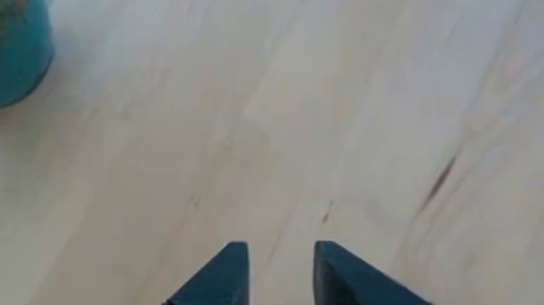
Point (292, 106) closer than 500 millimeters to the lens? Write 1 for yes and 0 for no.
1
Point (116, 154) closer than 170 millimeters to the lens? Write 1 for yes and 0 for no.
0
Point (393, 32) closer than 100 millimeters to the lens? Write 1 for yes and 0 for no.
0
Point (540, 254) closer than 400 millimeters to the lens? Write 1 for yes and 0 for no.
1
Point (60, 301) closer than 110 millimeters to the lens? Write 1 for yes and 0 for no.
0
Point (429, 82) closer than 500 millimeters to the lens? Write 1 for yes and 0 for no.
1
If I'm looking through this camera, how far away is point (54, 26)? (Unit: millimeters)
276 millimeters
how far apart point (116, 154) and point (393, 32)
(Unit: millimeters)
154 millimeters
